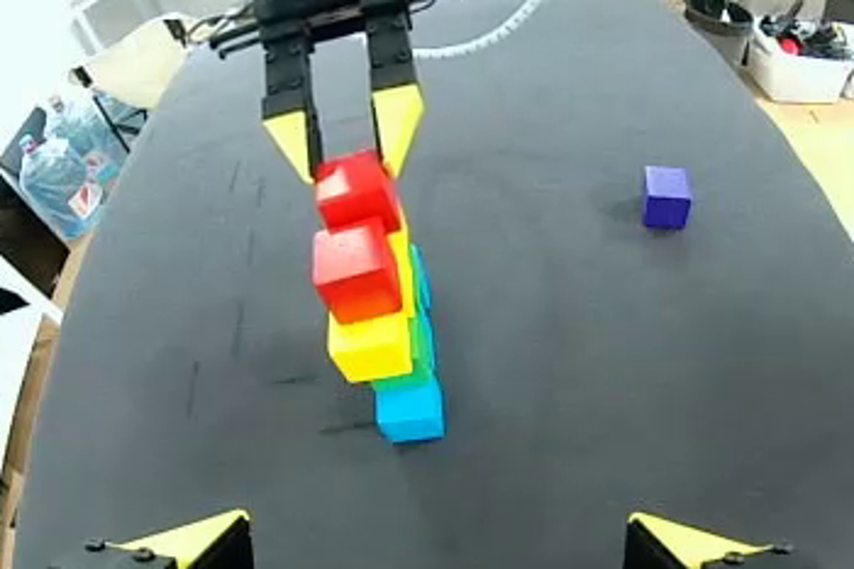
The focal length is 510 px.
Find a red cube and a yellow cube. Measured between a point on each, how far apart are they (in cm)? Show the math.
Red cube: at (355, 262), depth ≈ 20.2 cm
Yellow cube: at (372, 347), depth ≈ 21.5 cm
Difference in the image plane ≈ 3.5 cm
Depth difference = 21.5 - 20.2 = 1.3 cm
Distance = √(difference in the image plane² + depth difference²) = √(3.5² + 1.3²) = 3.7 cm
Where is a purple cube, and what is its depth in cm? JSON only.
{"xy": [669, 199], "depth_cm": 30.4}
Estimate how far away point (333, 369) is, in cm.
31.8
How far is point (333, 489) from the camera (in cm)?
27.8
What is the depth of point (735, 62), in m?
1.472
